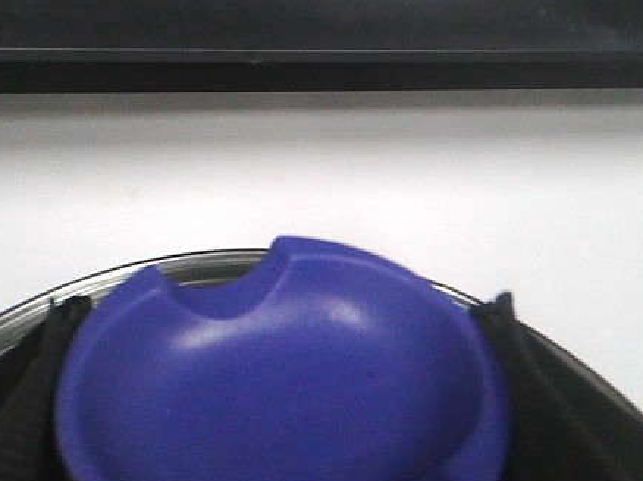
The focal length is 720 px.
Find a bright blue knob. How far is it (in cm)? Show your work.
Location: (319, 390)
Endpoints: (60, 382), (504, 382)
Apparent size = 504 - 60 = 444 px
Real size ≈ 5.6 cm
Distance = focal length × real size / apparent size = 720 × 5.6 / 444 = 9.1 cm
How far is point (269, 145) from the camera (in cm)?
44.4
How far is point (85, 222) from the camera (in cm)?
42.9
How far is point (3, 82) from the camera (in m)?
0.34
